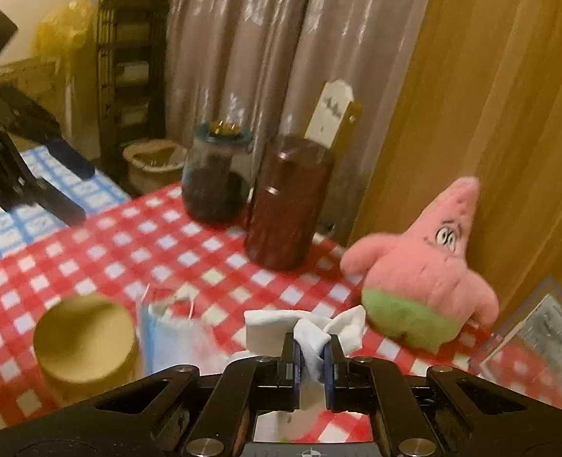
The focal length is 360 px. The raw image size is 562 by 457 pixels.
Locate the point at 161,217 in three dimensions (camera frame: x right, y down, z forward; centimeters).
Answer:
(-21.8, -2.1, 63.6)

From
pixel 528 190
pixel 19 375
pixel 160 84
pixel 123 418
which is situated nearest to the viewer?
pixel 123 418

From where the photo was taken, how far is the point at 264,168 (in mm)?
532

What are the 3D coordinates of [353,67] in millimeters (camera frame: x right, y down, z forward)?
(285, -667, 1371)

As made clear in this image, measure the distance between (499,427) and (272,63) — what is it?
5.568ft

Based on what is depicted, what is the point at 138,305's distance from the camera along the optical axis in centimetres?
45.0

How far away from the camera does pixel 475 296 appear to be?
0.443 metres

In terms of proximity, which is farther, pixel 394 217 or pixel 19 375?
pixel 394 217

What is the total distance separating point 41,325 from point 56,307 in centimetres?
2.3

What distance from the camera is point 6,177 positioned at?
20.3 centimetres

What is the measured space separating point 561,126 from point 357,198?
3.966ft

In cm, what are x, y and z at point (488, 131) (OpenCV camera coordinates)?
(29.6, -14.6, 44.8)

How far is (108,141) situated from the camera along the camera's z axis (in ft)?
6.740

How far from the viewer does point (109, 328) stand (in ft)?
0.873

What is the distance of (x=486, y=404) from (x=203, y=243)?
1.853 feet

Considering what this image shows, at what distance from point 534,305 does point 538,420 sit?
44.6 cm

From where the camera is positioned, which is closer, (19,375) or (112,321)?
(112,321)

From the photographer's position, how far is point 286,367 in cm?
10.1

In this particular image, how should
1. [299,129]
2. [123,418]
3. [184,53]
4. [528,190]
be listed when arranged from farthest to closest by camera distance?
[184,53]
[299,129]
[528,190]
[123,418]

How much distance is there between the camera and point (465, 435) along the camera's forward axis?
57 millimetres

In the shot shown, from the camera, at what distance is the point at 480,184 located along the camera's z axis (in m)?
0.470

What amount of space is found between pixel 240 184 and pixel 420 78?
1.159 ft

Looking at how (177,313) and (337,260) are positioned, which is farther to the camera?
(337,260)
